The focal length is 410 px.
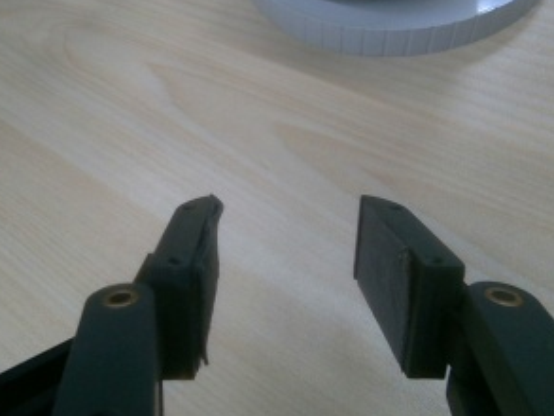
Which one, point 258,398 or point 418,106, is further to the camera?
point 418,106

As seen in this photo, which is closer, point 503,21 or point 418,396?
point 418,396

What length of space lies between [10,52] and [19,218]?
12.5 cm

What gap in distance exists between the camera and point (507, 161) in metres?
0.17

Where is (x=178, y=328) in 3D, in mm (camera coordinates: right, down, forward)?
(-18, 21, 73)

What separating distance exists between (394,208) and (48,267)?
0.466 ft

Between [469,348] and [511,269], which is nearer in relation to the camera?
[469,348]

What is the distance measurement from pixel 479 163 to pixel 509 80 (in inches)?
1.85

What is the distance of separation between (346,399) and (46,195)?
0.15 meters

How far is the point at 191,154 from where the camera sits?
0.18 m

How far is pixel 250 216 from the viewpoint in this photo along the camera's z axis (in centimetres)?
16.5

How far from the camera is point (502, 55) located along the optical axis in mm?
190

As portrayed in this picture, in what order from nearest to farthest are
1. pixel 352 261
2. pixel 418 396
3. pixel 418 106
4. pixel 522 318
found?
pixel 522 318 → pixel 418 396 → pixel 352 261 → pixel 418 106

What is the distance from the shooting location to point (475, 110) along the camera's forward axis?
17.8cm

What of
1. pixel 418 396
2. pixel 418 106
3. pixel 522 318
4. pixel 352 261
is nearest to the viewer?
pixel 522 318

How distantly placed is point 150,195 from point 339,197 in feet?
0.26

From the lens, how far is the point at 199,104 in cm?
19.8

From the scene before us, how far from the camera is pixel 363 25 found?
19.2 centimetres

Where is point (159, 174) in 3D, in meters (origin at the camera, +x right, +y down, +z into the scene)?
(-0.052, -0.015, 0.180)

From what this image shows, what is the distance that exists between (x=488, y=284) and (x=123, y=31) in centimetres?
23.4

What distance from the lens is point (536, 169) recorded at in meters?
0.16

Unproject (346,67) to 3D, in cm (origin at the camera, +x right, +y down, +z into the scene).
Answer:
(3.3, -6.8, 19.8)

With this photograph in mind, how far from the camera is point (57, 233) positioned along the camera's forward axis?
0.17 meters
